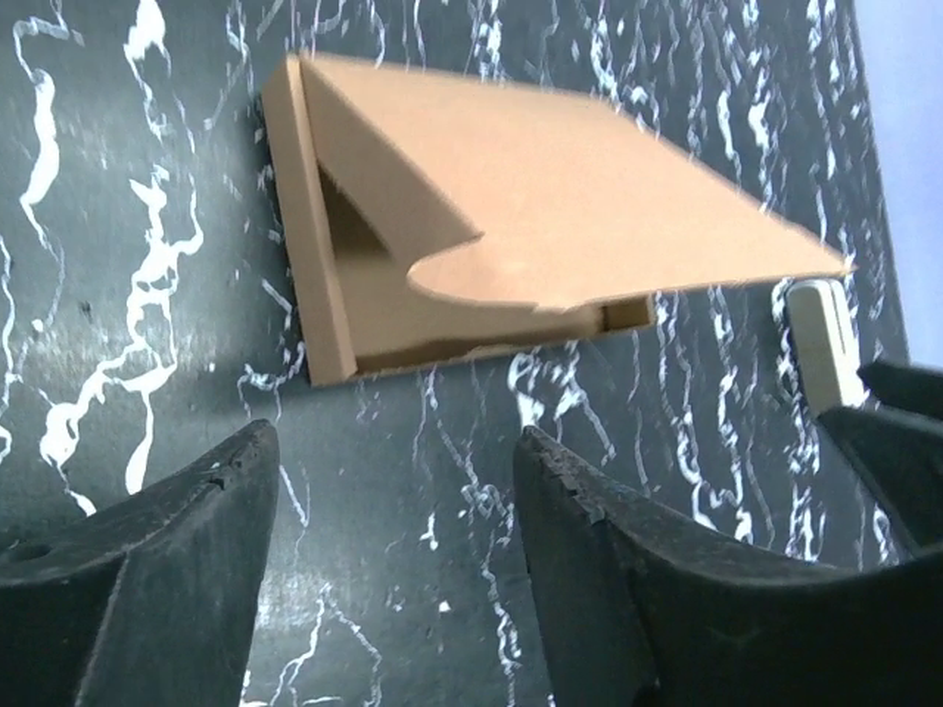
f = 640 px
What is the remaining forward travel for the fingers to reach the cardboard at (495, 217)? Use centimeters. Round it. 7 cm
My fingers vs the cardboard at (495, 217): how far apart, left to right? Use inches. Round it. 1 in right
